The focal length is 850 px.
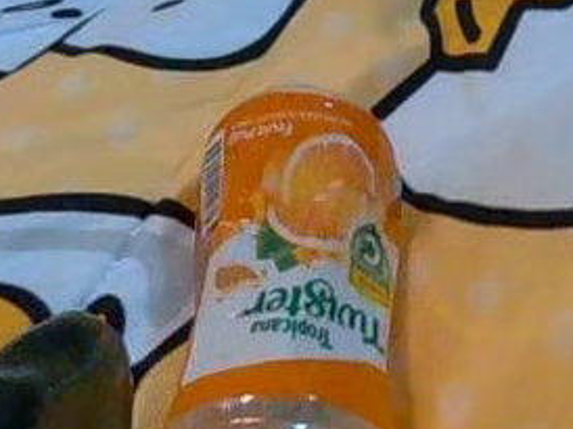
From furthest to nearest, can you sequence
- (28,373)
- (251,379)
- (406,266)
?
1. (406,266)
2. (251,379)
3. (28,373)

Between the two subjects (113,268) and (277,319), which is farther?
(113,268)

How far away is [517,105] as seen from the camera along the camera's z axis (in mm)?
271

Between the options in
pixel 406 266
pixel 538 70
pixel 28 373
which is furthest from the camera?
pixel 538 70

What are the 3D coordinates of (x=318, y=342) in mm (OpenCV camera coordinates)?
(8, 29, 191)

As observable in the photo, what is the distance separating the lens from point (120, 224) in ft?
0.836

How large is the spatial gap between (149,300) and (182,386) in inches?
1.88

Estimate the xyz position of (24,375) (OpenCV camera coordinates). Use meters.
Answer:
(-0.024, 0.015, 0.079)

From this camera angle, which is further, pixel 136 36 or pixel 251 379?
pixel 136 36

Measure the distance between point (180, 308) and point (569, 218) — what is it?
0.369 feet

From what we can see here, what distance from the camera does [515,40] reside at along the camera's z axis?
293mm

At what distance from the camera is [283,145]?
0.736 feet

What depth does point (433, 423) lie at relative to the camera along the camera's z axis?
19.9 centimetres

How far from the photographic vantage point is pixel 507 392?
20.1 cm

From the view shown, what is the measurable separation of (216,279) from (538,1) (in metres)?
0.174

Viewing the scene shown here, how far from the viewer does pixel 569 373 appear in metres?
0.202

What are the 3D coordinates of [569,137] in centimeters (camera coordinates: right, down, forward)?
(8.8, -2.4, 25.7)

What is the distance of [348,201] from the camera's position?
217mm

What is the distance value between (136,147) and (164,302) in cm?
6.3

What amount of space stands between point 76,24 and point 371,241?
0.182m

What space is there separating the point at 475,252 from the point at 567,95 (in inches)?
2.90

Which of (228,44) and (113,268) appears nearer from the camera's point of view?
(113,268)

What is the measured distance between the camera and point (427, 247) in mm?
236
